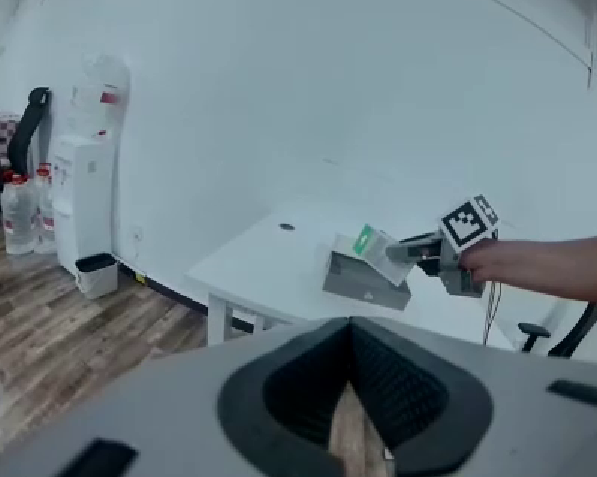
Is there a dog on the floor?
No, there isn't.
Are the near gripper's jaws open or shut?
Slightly open
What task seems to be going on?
Moving a small white and green box with a gripper
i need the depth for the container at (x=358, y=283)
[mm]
549mm
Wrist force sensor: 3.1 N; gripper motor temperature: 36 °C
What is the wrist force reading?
The wrist force sensor reads 3.1 N.
